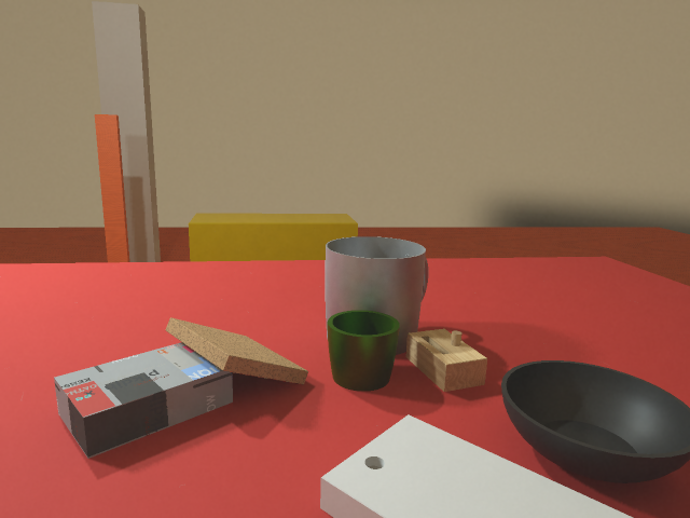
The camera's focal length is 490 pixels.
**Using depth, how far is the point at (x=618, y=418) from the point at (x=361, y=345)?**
0.178 metres

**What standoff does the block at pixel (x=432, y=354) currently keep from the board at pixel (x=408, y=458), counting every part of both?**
0.073 metres

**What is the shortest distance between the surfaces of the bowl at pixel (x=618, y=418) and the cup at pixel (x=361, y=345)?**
0.083 metres

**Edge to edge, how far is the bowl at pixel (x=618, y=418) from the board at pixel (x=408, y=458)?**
0.018 metres

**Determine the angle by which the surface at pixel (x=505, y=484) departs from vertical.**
90 deg

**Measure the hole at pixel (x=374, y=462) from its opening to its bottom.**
0.006 metres

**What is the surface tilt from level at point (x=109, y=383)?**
0 deg

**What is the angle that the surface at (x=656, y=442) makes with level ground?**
44 deg

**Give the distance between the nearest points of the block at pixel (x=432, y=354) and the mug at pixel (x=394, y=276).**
0.006 metres

